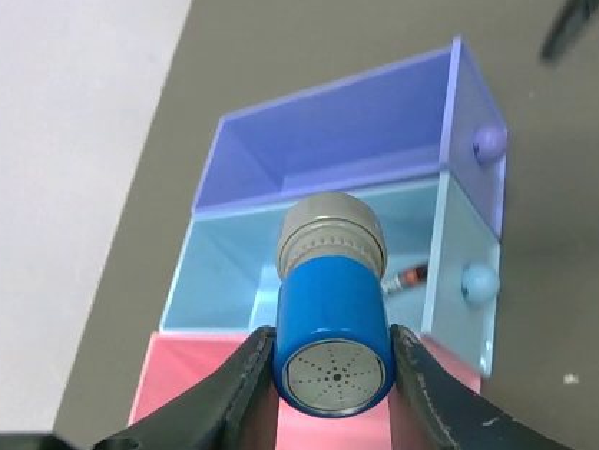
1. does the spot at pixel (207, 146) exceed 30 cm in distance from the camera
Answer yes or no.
yes
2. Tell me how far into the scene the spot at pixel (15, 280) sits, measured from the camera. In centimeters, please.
45.7
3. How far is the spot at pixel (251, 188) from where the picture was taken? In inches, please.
15.3
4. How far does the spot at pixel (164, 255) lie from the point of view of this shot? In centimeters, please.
47.3
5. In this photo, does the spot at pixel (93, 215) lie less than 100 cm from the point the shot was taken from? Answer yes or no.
yes
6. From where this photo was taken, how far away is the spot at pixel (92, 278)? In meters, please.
0.511
